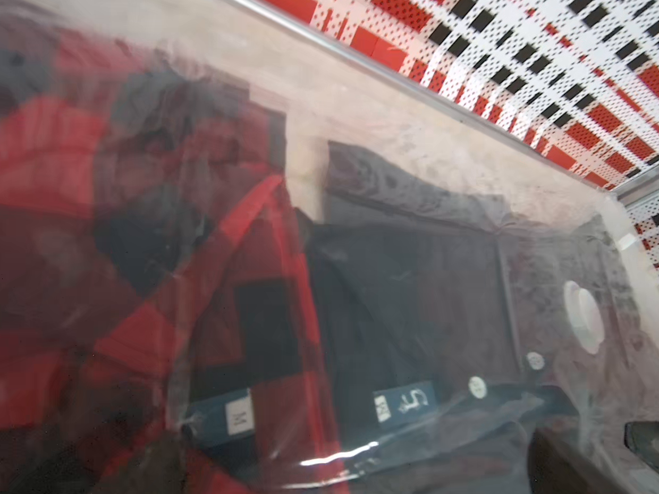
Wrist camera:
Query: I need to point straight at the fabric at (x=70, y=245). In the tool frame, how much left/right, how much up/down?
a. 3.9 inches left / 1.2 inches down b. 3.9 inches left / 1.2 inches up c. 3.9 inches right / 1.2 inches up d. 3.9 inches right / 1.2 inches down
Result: b. 3.9 inches left / 1.2 inches up
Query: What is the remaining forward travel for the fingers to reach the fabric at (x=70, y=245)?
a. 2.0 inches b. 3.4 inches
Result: a. 2.0 inches
